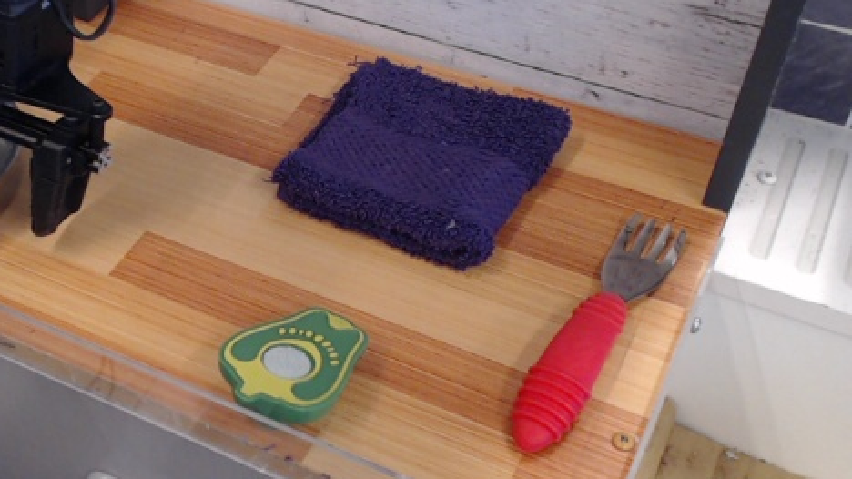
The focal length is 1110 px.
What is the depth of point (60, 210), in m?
0.481
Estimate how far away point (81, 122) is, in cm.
45.2
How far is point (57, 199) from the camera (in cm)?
46.0
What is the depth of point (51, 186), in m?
0.455
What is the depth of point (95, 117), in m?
0.439
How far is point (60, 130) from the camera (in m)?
0.449
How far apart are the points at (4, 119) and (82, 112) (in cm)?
4.2
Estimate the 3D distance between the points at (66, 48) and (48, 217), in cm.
7.3
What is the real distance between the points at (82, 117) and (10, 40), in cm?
4.0
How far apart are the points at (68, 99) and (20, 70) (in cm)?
2.2
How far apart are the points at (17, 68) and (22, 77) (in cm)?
0.7
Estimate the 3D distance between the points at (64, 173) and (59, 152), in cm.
1.1
